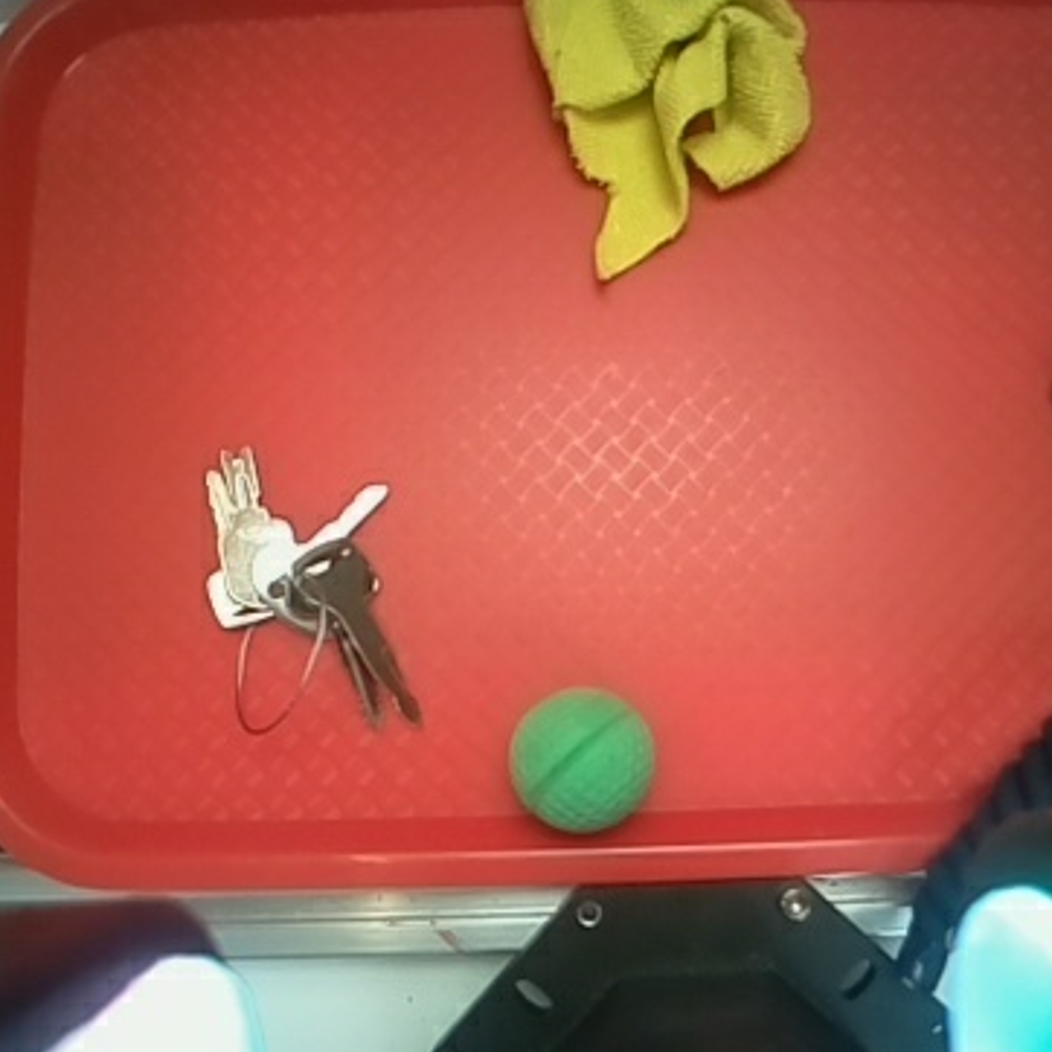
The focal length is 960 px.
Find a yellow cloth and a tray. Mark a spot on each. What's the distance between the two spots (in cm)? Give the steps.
Yellow cloth: pixel (666, 59), depth: about 32.7 cm
Tray: pixel (899, 347), depth: about 33.7 cm
Offset in the image plane: about 12.9 cm
Depth offset = 33.7 - 32.7 = 1.0 cm
Total distance = sqrt(offset in the image plane^2 + depth offset^2) = sqrt(12.9^2 + 1.0^2) = 12.9 cm
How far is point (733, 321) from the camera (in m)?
0.337
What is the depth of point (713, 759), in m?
0.323
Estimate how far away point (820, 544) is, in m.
0.331
